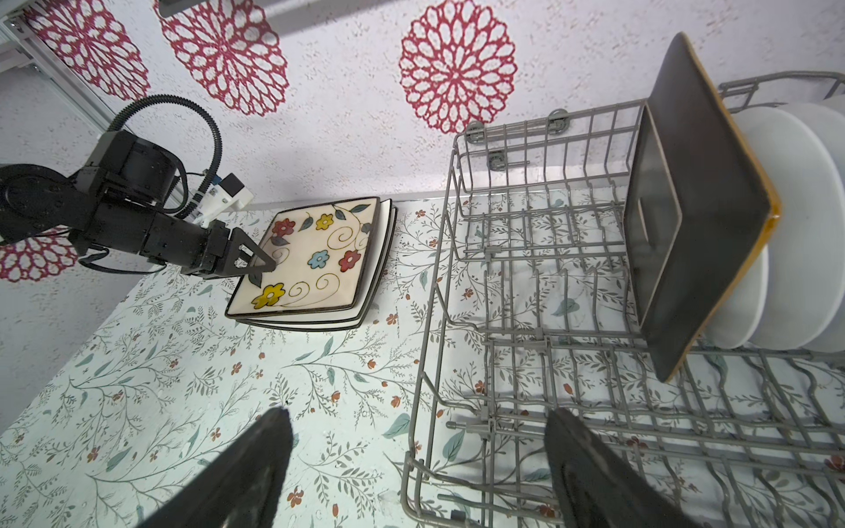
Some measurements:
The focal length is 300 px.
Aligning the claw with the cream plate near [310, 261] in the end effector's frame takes 17 centimetres left and 13 centimetres down.
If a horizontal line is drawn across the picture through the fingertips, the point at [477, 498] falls below it.
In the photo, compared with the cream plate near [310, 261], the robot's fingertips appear lower.
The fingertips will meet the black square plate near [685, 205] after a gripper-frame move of 16 centimetres right, 3 centimetres up and 11 centimetres forward.
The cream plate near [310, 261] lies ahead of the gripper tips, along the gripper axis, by 35 centimetres.
